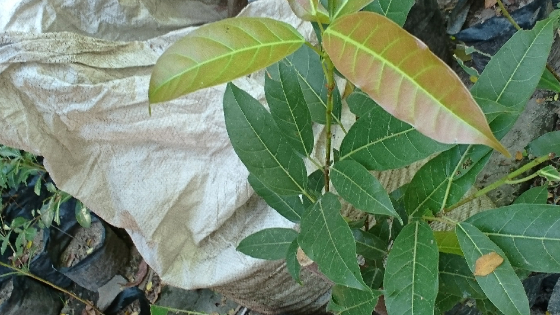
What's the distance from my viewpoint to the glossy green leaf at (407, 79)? 46.1 centimeters
